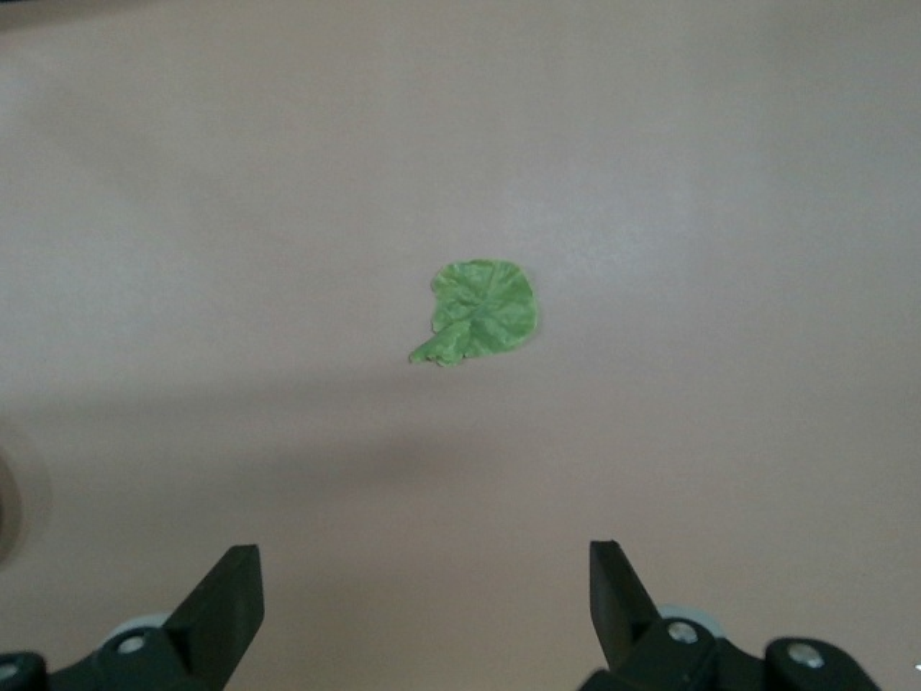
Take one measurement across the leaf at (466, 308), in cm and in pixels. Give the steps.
Physical span ≈ 10.3 cm
Edges: (455, 262), (479, 356)
Apparent span = √((479 − 455)² + (356 − 262)²) = 97 px
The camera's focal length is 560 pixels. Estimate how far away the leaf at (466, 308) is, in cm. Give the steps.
Distance from the camera = focal length × physical span / apparent span = 560 × 10.3 / 97 = 59.5 cm
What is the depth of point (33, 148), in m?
0.601
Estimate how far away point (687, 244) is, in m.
0.580
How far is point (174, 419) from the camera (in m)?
0.620
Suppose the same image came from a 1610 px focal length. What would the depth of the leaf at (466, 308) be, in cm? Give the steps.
Distance from the camera = focal length × physical span / apparent span = 1610 × 10.3 / 97 = 171.0 cm
